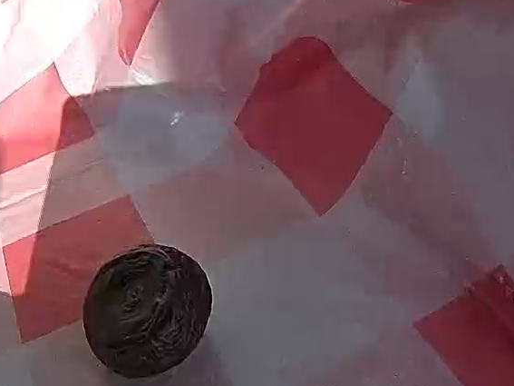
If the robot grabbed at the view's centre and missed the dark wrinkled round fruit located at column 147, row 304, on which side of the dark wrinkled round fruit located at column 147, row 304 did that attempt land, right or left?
right
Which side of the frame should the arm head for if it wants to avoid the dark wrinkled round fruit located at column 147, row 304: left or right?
right
